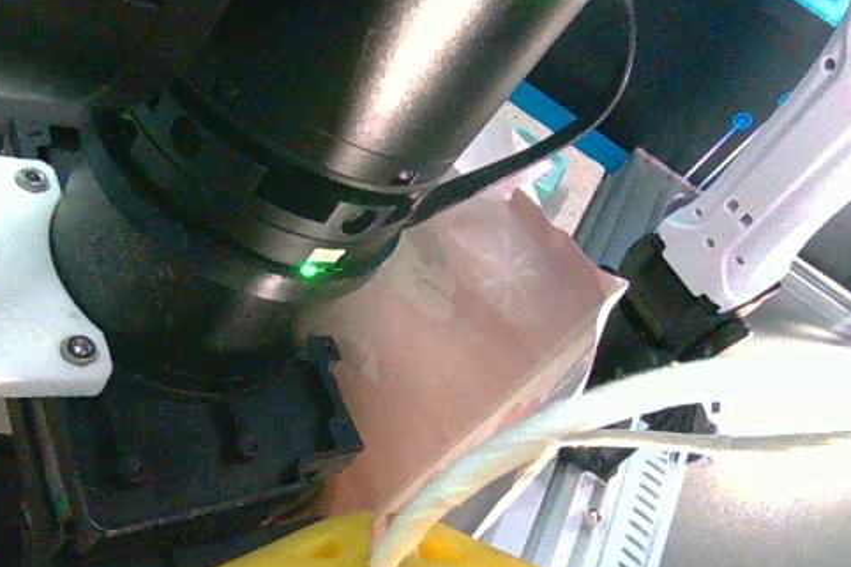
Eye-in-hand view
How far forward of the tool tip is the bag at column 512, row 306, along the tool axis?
5.3 inches
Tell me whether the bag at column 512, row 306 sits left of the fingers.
no
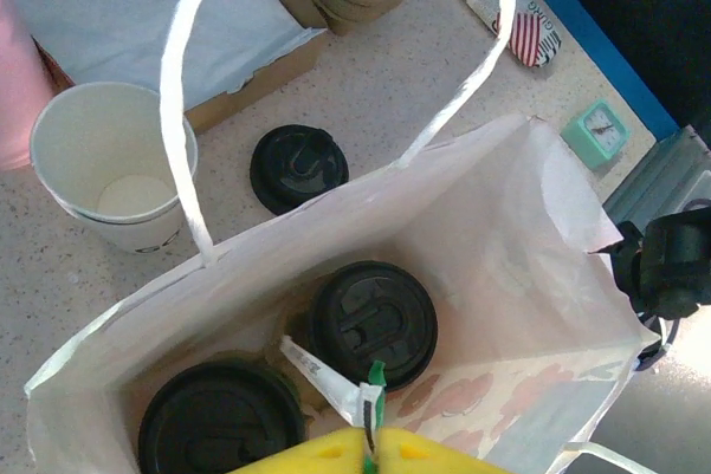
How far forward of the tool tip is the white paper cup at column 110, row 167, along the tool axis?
10.6 inches
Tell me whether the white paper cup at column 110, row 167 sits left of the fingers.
yes
